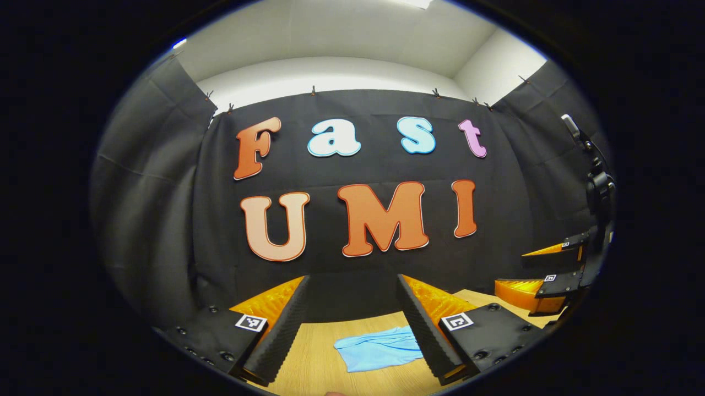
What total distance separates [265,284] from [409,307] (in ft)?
2.54

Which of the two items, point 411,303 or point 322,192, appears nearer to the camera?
point 411,303

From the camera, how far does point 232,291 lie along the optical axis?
1.987 ft

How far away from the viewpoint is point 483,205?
2.596 feet

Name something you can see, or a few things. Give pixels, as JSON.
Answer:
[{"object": "light blue shirt", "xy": [375, 348]}, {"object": "wooden table", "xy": [325, 341]}]

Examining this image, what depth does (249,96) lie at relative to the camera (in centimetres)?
87.5

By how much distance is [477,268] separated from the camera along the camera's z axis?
750mm

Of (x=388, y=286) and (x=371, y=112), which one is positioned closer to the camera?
(x=388, y=286)

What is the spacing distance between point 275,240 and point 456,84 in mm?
2076

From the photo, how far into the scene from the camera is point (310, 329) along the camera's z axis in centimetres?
55.5

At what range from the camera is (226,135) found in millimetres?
751

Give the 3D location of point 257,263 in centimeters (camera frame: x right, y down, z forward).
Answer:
(-41.7, 30.8, 65.3)

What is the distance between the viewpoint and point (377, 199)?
2.408ft

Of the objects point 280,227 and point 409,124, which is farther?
point 409,124

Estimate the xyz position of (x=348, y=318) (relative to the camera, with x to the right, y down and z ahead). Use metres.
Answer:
(-0.018, 0.614, 0.655)

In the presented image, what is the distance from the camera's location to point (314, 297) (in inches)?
25.76

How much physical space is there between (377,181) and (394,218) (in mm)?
197

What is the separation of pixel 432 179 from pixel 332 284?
2.325ft
